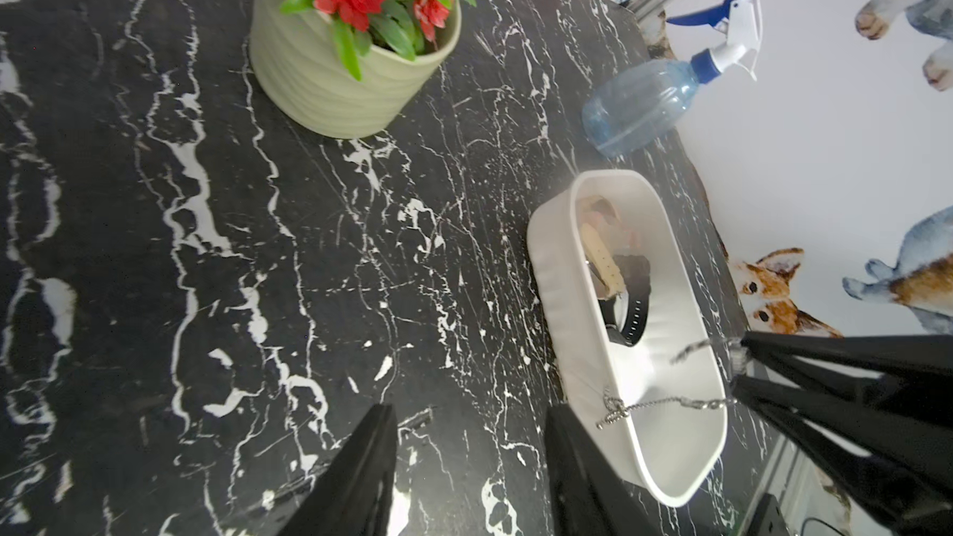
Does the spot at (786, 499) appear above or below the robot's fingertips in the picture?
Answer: below
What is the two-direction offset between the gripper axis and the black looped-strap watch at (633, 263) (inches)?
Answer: 5.9 inches right / 3.9 inches down
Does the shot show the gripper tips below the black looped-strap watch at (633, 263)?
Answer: yes
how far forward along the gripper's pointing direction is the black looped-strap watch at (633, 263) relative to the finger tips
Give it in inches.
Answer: 8.7 inches
